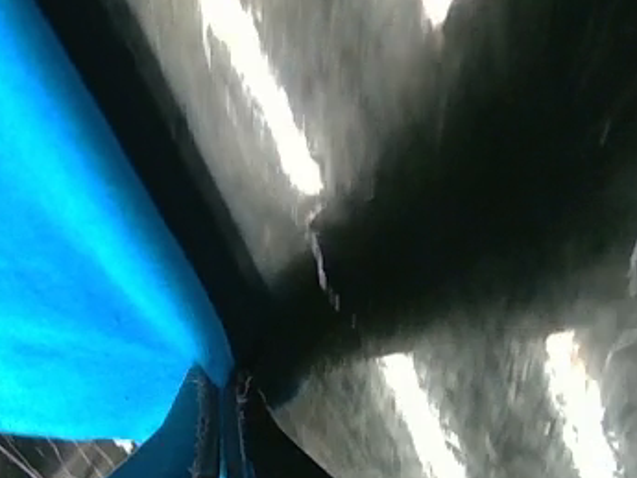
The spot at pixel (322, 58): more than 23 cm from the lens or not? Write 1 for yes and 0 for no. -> 0
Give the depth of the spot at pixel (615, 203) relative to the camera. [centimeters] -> 9.0 cm.
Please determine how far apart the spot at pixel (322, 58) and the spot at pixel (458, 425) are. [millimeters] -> 69 mm.
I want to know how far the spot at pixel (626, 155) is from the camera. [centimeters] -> 8.6 cm.
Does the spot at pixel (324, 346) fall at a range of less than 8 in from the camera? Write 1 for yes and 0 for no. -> 1
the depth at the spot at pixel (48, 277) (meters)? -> 0.139 m.
